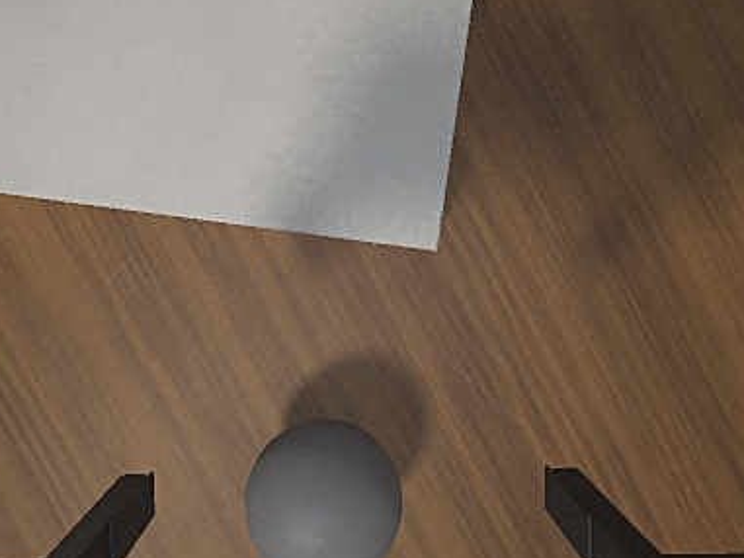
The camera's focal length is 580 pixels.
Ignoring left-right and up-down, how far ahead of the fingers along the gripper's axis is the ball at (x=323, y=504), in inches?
1.5 in
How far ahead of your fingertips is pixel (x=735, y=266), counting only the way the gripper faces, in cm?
8.8 cm
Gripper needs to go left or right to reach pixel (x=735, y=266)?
right
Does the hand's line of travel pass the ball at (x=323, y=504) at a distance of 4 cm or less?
yes
